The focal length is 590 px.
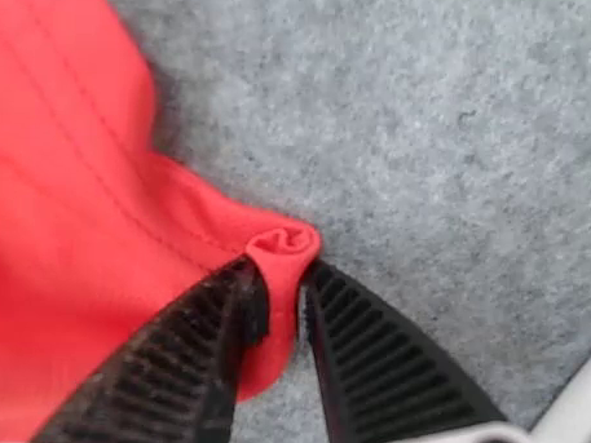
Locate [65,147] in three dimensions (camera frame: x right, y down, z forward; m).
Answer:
(-0.042, -0.013, 0.108)

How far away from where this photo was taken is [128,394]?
0.089 meters

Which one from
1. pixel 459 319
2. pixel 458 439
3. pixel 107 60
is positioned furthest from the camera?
pixel 459 319

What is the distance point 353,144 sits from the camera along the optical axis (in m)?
0.113

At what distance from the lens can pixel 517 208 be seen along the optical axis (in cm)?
11.9

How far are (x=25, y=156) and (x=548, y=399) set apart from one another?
122 mm

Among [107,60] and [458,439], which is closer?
[458,439]

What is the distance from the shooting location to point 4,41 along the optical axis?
0.341 feet

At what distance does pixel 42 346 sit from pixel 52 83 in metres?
0.052

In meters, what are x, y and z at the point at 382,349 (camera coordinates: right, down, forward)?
(0.014, 0.021, 0.098)

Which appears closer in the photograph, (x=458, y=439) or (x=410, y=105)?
(x=458, y=439)

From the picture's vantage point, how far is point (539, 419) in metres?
0.135

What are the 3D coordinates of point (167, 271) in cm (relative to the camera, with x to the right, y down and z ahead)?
(-2.5, 1.0, 11.7)

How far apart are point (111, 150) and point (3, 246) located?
0.028m

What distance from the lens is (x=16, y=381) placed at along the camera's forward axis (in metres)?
0.120

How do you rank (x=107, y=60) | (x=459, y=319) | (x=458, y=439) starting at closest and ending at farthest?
1. (x=458, y=439)
2. (x=107, y=60)
3. (x=459, y=319)

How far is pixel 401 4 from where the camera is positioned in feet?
0.343

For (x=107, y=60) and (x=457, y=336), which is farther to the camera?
(x=457, y=336)

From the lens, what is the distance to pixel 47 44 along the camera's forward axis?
10.4 cm

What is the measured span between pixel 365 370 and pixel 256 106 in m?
0.051

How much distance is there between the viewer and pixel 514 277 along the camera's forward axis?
12.4 cm
